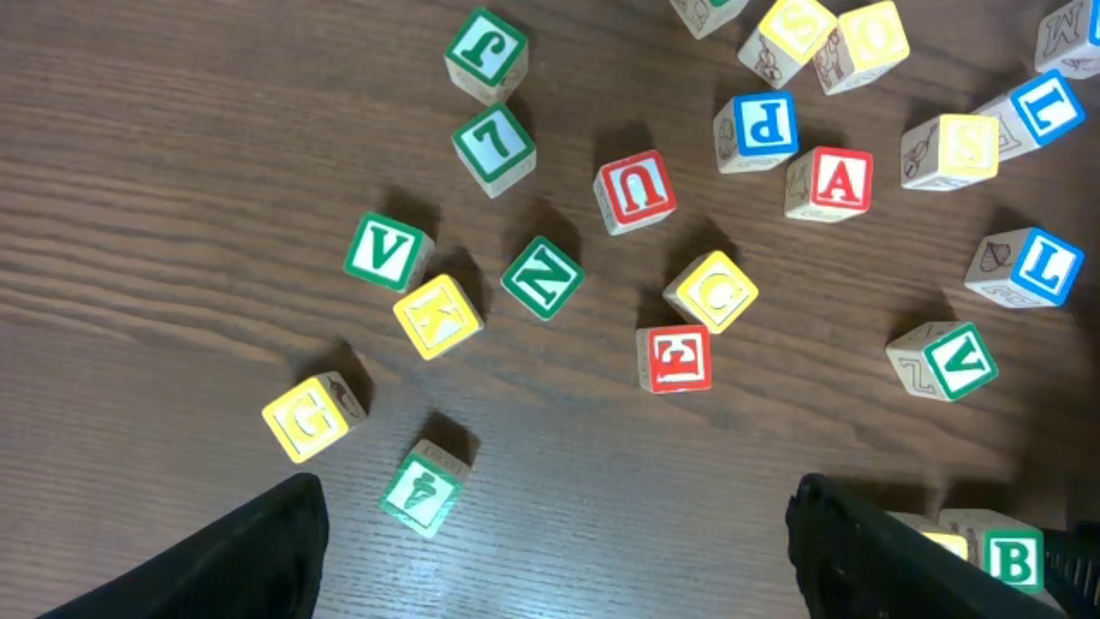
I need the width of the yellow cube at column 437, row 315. 3.1 centimeters.
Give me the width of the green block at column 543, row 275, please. 2.9 centimeters.
